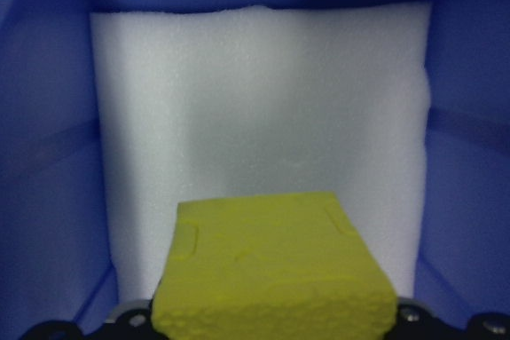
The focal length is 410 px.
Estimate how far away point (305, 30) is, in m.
0.203
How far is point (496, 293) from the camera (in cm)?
16.3
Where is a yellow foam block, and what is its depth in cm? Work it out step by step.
Pixel: (272, 266)
Edges: (166, 266), (378, 266)
Apparent span = 378 - 166 = 212 px
True span ~ 6.2 cm
Depth = focal length * true span / apparent span = 410 * 6.2 / 212 = 12.0 cm
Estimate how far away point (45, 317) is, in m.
0.161
